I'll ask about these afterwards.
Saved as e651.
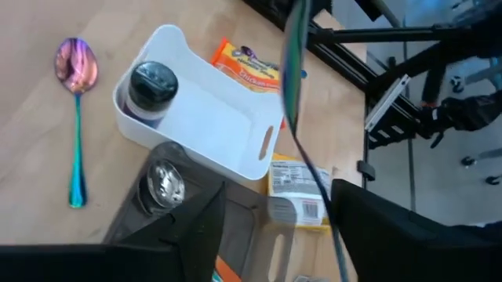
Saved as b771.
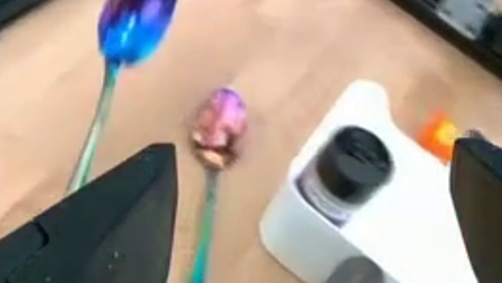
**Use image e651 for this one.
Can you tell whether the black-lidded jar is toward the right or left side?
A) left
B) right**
A) left

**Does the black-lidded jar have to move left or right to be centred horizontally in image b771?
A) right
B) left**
B) left

